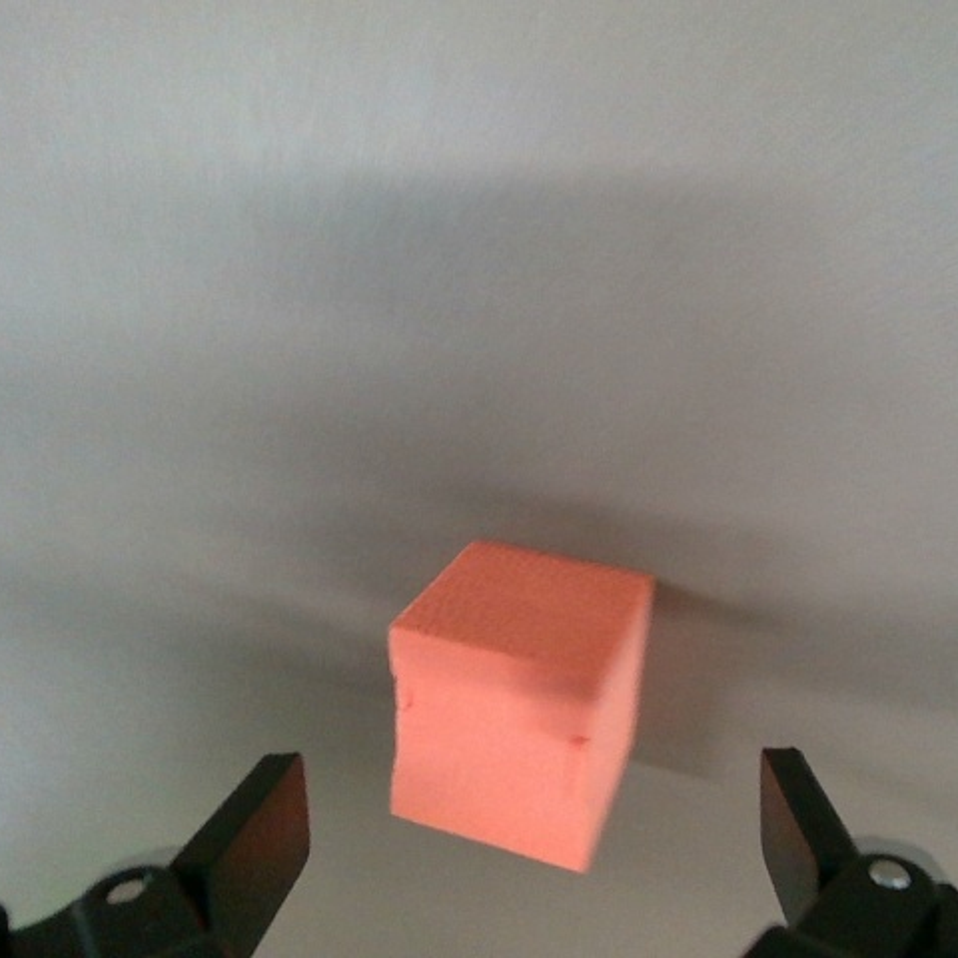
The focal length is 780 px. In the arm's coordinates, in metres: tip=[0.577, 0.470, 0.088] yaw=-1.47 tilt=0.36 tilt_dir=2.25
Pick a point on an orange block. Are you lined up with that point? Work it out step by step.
Orange block: pixel (515, 653)
Spot straight below the gripper: (573, 694)
Error right in the image ≈ -0.015 m
Error up in the image ≈ 0.007 m
Image right, in the arm's axes = (cos(yaw), sin(yaw)) = (cos(-1.47), sin(-1.47)) = (0.101, -0.995)
Image up, in the arm's axes = (-sin(yaw), cos(yaw)) = (0.995, 0.101)
Move = error right * image right + error up * image up = -0.015 * (0.101, -0.995) + 0.007 * (0.995, 0.101) = (0.005, 0.016) m
Goal = tip + move = (0.577, 0.470) + (0.005, 0.016) = (0.582, 0.486) m
Length of the move = sqrt(0.005^2 + 0.016^2) = 0.017 m
Lined up (within 0.02 m)? 0.017 < 0.02, so yes
